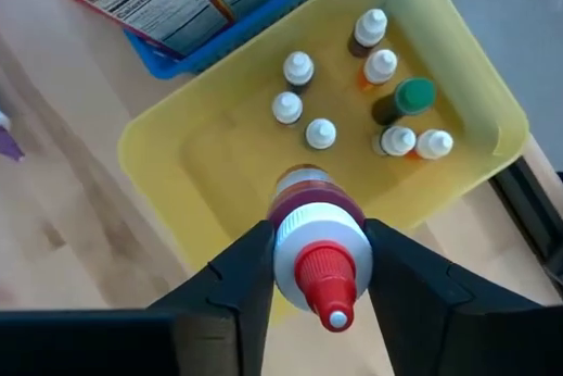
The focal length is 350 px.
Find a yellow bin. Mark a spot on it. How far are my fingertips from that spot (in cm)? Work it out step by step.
Where the fingertips would meet: at (325, 240), depth ≈ 10.9 cm
Yellow bin: at (208, 151), depth ≈ 24.4 cm
Ahead = object depth - fingertip depth = 24.4 - 10.9 = 13.5 cm
Right of the fingertips ≈ -6.7 cm
Down from the fingertips ≈ -3.8 cm
Straight-line distance = √(ahead² + right² + down²) = √(13.5² + (-6.7)² + (-3.8)²) = 15.5 cm
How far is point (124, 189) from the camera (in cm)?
24.6
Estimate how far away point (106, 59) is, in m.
0.242
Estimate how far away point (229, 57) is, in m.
0.174
